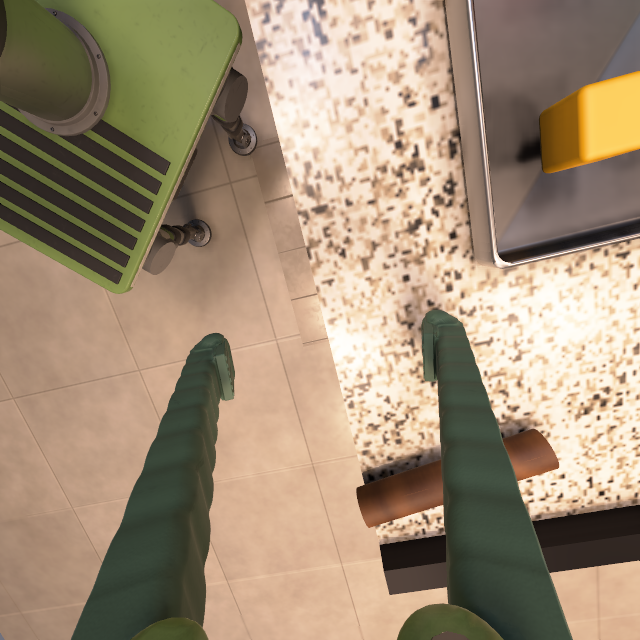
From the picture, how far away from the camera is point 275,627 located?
5.371ft

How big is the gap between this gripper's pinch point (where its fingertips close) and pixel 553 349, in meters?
0.184

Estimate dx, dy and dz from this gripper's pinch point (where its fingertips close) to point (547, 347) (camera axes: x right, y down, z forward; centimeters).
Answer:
(17.9, 0.2, 1.3)

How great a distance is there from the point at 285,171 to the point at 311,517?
59.13 inches

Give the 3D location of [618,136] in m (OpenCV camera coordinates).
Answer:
(0.147, -0.090, 0.150)

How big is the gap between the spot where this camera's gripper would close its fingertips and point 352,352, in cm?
3.1

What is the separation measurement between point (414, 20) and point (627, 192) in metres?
0.184

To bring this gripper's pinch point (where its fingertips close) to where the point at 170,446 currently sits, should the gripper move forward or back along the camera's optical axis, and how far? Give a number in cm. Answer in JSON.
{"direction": "back", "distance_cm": 12.5}

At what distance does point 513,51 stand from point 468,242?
0.386ft

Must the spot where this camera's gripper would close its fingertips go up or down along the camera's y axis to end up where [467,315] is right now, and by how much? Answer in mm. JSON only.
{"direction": "up", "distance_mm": 24}

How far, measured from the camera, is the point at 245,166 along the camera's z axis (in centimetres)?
106.6

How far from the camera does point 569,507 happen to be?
284mm

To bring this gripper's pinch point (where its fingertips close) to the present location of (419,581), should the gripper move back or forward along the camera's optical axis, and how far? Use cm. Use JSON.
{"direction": "forward", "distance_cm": 4.7}

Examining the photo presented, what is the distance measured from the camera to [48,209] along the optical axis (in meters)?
0.622

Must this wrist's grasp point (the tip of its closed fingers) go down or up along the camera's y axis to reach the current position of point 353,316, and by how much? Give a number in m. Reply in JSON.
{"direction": "up", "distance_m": 0.023}

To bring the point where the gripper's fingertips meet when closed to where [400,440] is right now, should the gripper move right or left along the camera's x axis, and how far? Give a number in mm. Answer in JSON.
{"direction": "right", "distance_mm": 67}

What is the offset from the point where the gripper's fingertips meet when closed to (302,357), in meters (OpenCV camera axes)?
(-0.075, 0.132, 1.007)

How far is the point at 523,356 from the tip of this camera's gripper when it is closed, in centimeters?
16.2

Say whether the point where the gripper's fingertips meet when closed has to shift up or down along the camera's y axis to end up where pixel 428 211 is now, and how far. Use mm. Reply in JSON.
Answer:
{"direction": "up", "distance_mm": 100}

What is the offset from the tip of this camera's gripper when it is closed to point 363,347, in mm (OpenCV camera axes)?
(32, 2, 18)
